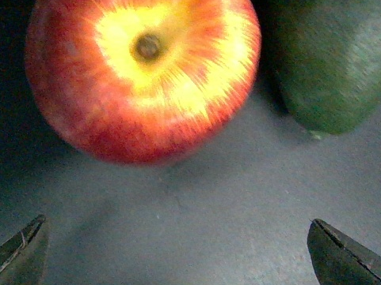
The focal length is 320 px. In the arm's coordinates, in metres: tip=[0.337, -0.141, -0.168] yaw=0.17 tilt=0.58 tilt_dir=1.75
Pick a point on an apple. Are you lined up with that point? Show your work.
Apple: pixel (143, 60)
Spot straight below the gripper: (167, 209)
Offset right in the picture ≈ -0.011 m
Offset up in the picture ≈ 0.050 m
Picture right, in the arm's axes = (cos(yaw), sin(yaw)) = (cos(0.17), sin(0.17)) = (0.986, 0.169)
Picture up, in the arm's axes = (-sin(yaw), cos(yaw)) = (-0.169, 0.986)
Move = offset right × picture right + offset up × picture up = -0.011 × (0.986, 0.169) + 0.050 × (-0.169, 0.986) = (-0.019, 0.047) m
Target = tip + move = (0.337, -0.141) + (-0.019, 0.047) = (0.318, -0.094) m
Length of the move = √((-0.019)² + 0.047²) = 0.051 m
Lined up (within 0.02 m)? 0.051 ≥ 0.02, so no
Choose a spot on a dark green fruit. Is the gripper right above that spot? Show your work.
Dark green fruit: pixel (338, 44)
Spot straight below the gripper: (167, 209)
Offset right in the picture ≈ 0.060 m
Offset up in the picture ≈ 0.067 m
Picture right, in the arm's axes = (cos(yaw), sin(yaw)) = (cos(0.17), sin(0.17)) = (0.986, 0.169)
Picture up, in the arm's axes = (-sin(yaw), cos(yaw)) = (-0.169, 0.986)
Move = offset right × picture right + offset up × picture up = 0.060 × (0.986, 0.169) + 0.067 × (-0.169, 0.986) = (0.048, 0.076) m
Target = tip + move = (0.337, -0.141) + (0.048, 0.076) = (0.385, -0.065) m
Length of the move = √(0.048² + 0.076²) = 0.090 m
Lined up (within 0.02 m)? 0.090 ≥ 0.02, so no
